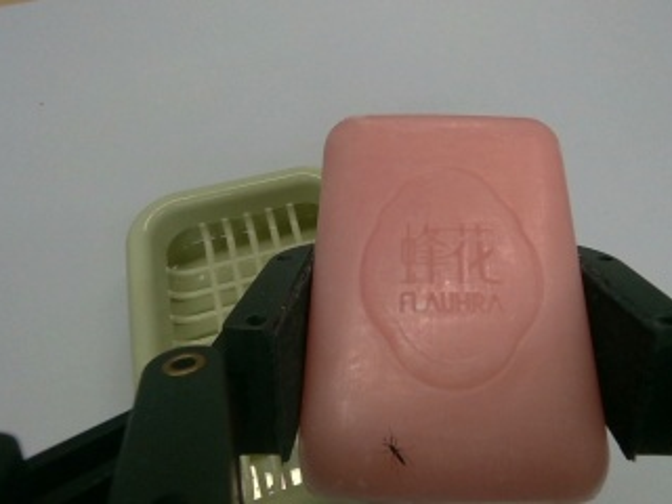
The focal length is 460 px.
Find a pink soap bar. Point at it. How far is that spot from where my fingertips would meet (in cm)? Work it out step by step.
Where the fingertips would meet: pixel (429, 282), depth ≈ 11.4 cm
Pink soap bar: pixel (450, 414), depth ≈ 7.3 cm
Forward = object depth - fingertip depth = 7.3 - 11.4 = -4.1 cm
Right of the fingertips ≈ 0.0 cm
Down from the fingertips ≈ 1.9 cm
Distance = √(forward² + right² + down²) = √((-4.1)² + 0.0² + 1.9²) = 4.5 cm
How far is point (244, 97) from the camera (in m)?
0.244
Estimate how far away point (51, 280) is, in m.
0.188
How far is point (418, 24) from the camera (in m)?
0.284
